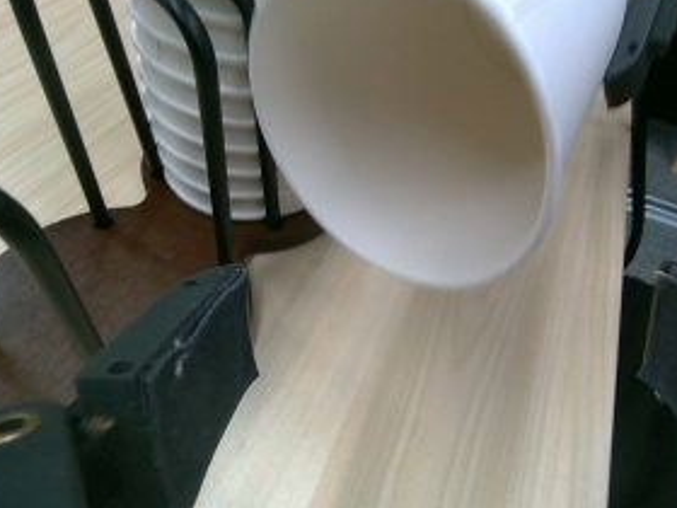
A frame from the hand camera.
Query: Which is nearest the camera out of the surface at (218, 276) and the surface at (22, 325)? Use a full sentence.
Result: Comparing the surface at (218, 276) and the surface at (22, 325), the smaller distance from the camera belongs to the surface at (218, 276).
Query: Depth to the surface at (581, 175), please. Use cm. Use a full sentence.
Result: The distance from the camera to the surface at (581, 175) is 31.9 centimetres.
Query: Of the surface at (93, 296) and the surface at (71, 8), is the latter farther from the camera?
Result: Yes.
Query: What distance separates the surface at (228, 218) from the camera? Use cm. Use a full sentence.
Result: In camera coordinates, the surface at (228, 218) has a depth of 20.0 centimetres.
